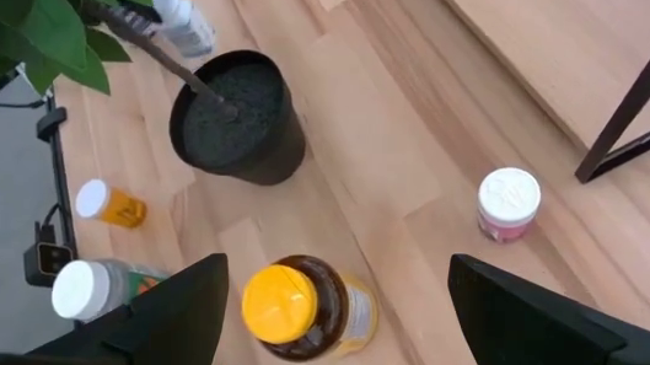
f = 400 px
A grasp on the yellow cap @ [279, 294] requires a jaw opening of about 0.047 meters.
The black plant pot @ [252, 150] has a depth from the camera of 0.339 meters.
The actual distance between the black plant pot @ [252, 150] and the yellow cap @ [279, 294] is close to 0.139 meters.
